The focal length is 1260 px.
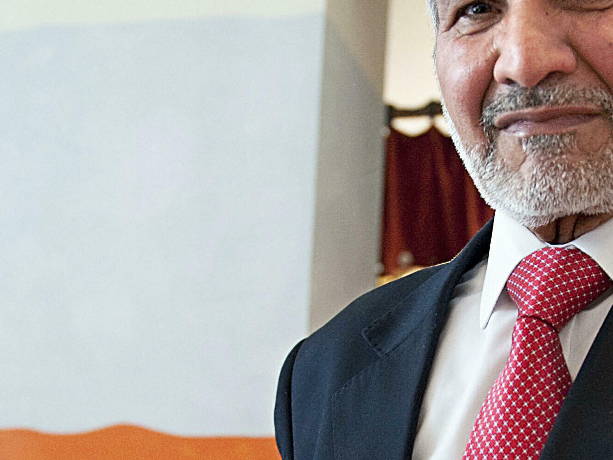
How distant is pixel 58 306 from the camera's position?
113 inches

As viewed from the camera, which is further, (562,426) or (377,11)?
(377,11)

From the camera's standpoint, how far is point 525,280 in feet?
3.38

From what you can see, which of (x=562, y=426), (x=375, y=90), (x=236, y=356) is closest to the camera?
(x=562, y=426)

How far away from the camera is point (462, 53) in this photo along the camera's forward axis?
1055 mm

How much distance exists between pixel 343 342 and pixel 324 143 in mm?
1585

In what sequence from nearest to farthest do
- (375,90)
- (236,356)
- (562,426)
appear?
1. (562,426)
2. (236,356)
3. (375,90)

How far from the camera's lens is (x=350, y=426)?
1.10 metres

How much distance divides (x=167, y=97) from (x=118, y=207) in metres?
0.26

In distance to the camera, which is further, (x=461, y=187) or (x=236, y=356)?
(x=461, y=187)

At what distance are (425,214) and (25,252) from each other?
3.42 ft

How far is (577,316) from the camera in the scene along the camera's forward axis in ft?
3.38

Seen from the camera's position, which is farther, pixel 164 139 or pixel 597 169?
pixel 164 139

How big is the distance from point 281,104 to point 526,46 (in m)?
1.79

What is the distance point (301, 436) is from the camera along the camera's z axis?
1220mm

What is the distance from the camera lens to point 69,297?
113 inches

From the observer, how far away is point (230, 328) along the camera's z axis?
2.72 m

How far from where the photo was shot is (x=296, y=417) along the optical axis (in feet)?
4.09

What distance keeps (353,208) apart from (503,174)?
1.96m

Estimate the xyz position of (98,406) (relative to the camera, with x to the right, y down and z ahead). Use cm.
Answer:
(-45, 39, 280)

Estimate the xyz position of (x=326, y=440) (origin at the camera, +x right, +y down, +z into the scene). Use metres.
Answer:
(0.02, 0.19, 1.12)

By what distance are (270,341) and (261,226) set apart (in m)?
0.25

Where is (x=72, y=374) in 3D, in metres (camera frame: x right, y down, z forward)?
(-0.52, 0.32, 2.83)
